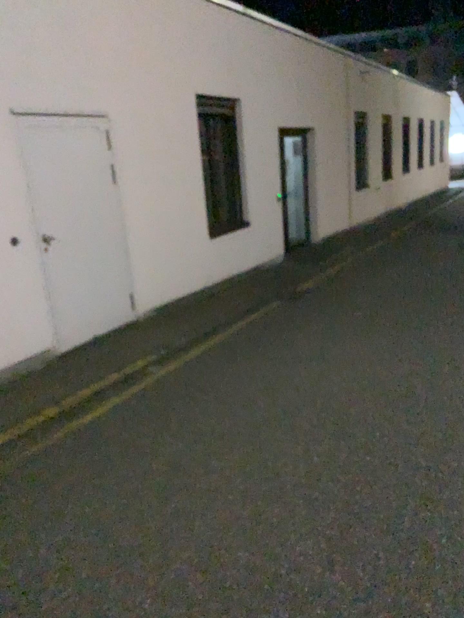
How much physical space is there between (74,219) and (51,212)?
0.93 ft

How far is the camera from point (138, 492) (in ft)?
8.55

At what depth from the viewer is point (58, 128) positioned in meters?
4.49

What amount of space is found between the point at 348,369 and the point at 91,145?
3117 millimetres

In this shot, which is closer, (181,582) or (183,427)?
(181,582)

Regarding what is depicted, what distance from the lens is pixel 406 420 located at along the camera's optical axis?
3.06 meters

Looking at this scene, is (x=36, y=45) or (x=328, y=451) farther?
(x=36, y=45)

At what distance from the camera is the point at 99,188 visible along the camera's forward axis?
498 centimetres

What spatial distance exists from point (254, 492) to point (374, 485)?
1.90ft

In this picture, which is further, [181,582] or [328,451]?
[328,451]

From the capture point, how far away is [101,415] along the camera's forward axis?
139 inches

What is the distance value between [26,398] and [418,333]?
3.23 m

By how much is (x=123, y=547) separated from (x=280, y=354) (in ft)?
7.77

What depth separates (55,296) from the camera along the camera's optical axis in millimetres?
4578

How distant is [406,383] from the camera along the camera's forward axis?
11.6 feet

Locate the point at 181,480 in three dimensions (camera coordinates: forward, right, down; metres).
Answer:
(2.67, -0.26, 0.92)

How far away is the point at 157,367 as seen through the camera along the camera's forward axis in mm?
4312

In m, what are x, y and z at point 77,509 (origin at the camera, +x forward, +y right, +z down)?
(2.52, -0.75, 1.01)

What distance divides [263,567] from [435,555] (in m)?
0.67

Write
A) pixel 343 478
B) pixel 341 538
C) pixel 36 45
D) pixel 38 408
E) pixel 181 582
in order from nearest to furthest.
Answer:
pixel 181 582, pixel 341 538, pixel 343 478, pixel 38 408, pixel 36 45

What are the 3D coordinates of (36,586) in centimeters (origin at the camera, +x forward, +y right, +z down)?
(206, -78, 113)

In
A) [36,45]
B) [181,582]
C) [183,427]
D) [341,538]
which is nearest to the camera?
[181,582]

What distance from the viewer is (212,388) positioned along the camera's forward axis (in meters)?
3.80
